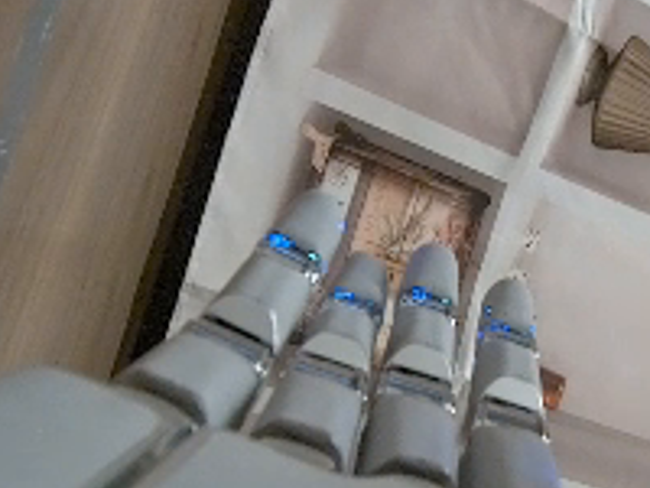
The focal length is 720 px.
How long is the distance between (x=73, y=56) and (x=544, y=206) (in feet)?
0.988

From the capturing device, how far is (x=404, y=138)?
1.626 ft

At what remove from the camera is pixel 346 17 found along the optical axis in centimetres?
48.9

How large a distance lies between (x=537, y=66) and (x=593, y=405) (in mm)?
225

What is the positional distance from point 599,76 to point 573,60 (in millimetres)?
21

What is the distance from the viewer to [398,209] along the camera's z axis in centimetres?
49.6

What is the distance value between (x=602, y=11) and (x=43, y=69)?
13.70 inches

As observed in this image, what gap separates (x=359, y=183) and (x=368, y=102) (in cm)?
4.9

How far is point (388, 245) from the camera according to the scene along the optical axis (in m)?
0.497

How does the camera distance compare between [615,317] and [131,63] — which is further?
[615,317]

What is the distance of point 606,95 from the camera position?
1.584 feet

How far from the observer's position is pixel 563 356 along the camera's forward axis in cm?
49.0

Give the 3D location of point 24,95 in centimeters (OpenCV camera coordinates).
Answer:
(-9.5, -4.5, 29.5)

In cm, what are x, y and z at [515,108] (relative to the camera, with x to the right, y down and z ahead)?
(13.2, -8.7, 49.0)

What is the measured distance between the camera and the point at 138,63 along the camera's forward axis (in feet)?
1.270

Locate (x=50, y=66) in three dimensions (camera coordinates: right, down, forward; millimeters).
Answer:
(-90, -57, 305)

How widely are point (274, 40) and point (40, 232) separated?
7.98 inches

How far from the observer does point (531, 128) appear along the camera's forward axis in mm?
491

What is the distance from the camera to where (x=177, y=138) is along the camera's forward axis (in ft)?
1.575
